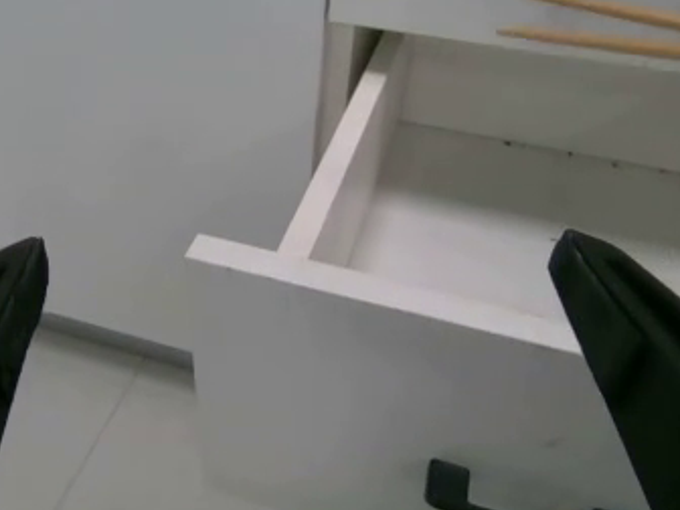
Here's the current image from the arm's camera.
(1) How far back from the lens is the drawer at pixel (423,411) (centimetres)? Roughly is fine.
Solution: 33 cm
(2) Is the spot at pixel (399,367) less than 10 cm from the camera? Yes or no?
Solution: No
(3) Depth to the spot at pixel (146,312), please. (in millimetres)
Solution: 730 mm
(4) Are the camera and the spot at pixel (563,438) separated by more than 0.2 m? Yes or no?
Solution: Yes
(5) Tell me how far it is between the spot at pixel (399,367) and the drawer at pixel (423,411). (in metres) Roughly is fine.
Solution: 0.03 m
